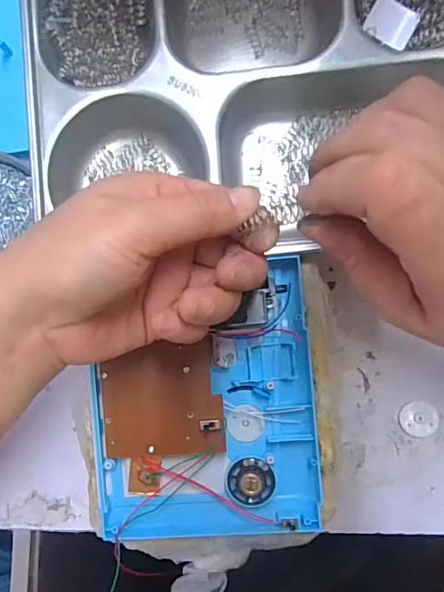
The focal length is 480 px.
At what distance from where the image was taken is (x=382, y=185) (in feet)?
0.518

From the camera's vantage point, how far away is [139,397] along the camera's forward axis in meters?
0.286

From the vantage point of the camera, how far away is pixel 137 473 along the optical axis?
28.8cm

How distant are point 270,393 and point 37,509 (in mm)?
186

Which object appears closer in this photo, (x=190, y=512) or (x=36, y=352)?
(x=36, y=352)

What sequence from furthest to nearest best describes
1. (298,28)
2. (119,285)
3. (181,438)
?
(298,28)
(181,438)
(119,285)

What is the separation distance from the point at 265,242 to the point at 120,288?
6.5 cm

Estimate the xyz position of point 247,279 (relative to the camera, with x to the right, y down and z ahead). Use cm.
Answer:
(1.0, -0.6, 20.8)

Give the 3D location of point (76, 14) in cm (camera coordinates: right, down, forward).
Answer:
(-9.6, -18.1, 32.6)

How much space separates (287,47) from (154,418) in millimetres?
259

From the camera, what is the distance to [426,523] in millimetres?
317

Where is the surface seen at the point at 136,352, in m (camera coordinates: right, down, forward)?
(-0.053, 0.036, 0.288)

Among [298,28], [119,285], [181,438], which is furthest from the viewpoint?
[298,28]

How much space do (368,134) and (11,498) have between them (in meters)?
0.317

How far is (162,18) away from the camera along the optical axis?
0.312 meters

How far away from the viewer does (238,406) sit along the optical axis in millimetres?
294

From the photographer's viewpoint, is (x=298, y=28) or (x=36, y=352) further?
(x=298, y=28)

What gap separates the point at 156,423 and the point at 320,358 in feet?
0.349

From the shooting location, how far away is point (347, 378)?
328 mm

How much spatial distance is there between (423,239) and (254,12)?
0.254 m

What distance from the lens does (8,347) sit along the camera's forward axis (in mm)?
194

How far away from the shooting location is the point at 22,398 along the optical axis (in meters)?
0.214

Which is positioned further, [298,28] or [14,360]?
[298,28]
